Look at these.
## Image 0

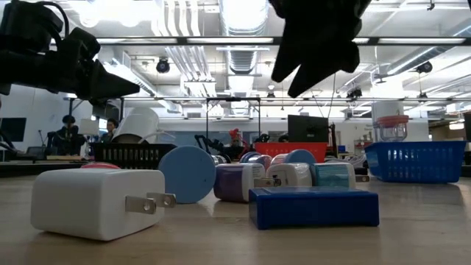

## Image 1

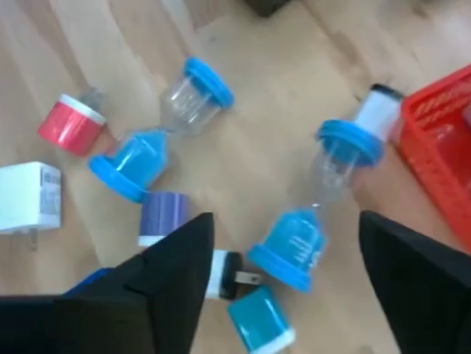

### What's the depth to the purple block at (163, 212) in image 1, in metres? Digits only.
0.207

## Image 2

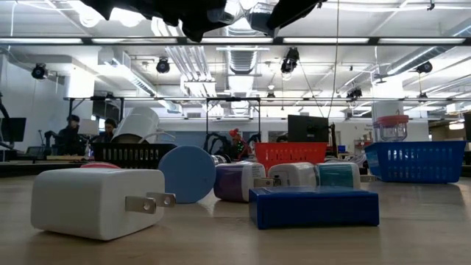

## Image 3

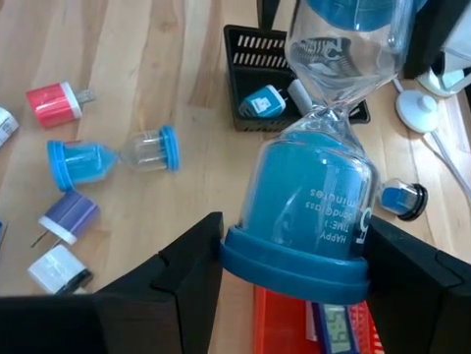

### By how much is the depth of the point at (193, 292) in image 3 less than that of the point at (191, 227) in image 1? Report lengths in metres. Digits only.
0.023

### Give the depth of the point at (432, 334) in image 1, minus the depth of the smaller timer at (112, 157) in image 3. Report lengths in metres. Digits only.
-0.223

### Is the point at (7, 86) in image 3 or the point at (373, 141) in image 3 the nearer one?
point at (7, 86) in image 3

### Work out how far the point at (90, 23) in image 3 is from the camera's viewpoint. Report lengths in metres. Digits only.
0.355

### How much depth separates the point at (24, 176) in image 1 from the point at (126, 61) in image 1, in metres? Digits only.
0.040

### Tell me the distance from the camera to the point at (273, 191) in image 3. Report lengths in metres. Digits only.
0.082

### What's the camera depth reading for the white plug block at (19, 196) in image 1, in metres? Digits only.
0.229

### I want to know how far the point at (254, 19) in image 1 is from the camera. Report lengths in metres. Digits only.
0.261

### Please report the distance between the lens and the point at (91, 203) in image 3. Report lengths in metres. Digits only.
0.270

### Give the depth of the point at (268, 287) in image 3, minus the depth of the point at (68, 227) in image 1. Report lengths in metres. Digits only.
-0.172

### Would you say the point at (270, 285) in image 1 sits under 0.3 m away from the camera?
Yes

